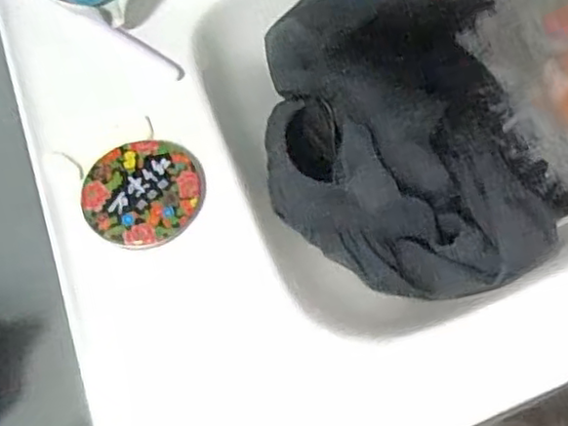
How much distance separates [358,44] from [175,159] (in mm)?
206

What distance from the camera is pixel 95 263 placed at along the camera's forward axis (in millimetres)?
425

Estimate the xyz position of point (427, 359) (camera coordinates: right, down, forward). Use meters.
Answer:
(0.083, 0.083, 0.385)

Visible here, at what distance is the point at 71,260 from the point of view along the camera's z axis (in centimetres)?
42.7

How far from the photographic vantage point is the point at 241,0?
21.11 inches

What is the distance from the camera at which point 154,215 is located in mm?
411

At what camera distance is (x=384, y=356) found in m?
0.387

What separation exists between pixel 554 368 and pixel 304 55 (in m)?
0.300

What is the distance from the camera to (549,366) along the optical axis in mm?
378

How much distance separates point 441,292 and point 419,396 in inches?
3.38

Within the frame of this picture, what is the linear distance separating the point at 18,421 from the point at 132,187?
872mm

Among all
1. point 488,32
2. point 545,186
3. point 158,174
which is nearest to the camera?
point 158,174

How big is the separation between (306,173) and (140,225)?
0.112m

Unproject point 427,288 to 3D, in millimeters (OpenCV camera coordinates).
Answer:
(96, 50, 444)

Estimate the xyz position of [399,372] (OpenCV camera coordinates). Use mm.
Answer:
(66, 90, 383)

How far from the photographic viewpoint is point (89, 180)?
0.425m

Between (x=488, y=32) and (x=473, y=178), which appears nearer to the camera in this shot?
(x=473, y=178)

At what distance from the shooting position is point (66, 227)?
0.431 m

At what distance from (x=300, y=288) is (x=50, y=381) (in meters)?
0.873

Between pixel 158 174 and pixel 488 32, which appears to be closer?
pixel 158 174

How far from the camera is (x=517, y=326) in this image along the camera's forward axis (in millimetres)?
392

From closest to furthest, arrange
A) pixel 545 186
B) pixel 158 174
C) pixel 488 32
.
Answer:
pixel 158 174 < pixel 545 186 < pixel 488 32
